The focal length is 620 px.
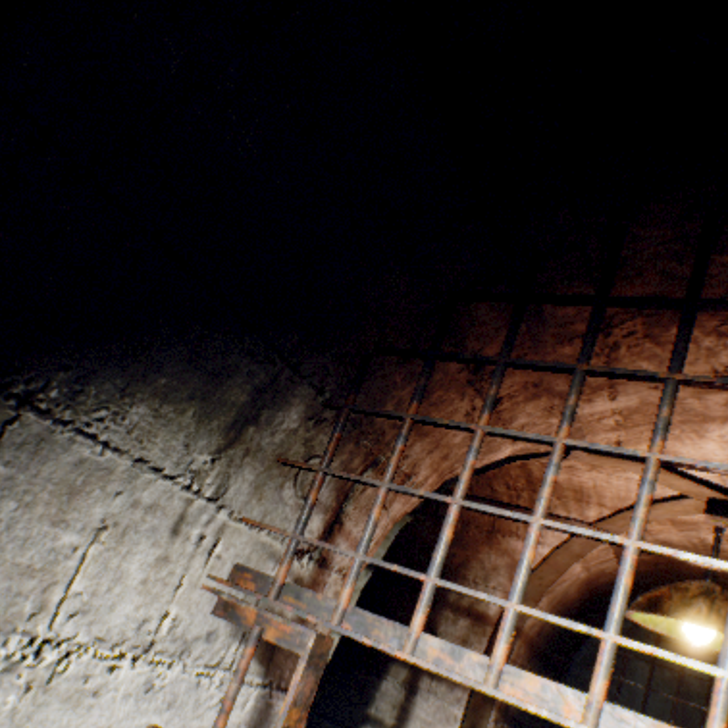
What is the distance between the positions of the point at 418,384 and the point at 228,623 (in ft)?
2.24

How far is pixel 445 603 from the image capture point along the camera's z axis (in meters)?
3.36

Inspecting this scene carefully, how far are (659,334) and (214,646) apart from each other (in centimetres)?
130

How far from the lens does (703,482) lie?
2.26 metres

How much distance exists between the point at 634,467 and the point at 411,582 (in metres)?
1.67

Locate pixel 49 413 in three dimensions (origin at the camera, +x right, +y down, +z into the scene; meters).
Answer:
(-0.48, 0.08, 0.92)

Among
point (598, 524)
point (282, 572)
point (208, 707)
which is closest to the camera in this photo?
point (282, 572)

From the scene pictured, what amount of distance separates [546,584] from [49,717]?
8.94 feet

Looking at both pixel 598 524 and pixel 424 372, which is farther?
pixel 598 524

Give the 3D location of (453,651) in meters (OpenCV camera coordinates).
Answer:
(0.15, 0.50, 1.03)

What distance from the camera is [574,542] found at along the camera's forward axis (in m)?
3.00

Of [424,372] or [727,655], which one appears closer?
[727,655]

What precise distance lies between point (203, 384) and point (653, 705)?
7052 mm

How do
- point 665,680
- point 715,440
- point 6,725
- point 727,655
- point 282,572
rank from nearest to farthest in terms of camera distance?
point 727,655 → point 6,725 → point 282,572 → point 715,440 → point 665,680

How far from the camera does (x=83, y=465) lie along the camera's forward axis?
980 millimetres

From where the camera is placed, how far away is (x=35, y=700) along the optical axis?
0.94 m

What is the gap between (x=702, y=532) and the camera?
278cm

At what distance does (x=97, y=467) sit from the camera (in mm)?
1002

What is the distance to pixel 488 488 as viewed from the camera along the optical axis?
3.11 m

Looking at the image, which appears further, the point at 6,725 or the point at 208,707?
the point at 208,707

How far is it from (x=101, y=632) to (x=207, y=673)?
1.10 ft

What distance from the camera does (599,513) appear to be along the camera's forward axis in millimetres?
2836

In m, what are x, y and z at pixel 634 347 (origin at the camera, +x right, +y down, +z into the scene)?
(0.69, -0.03, 1.64)
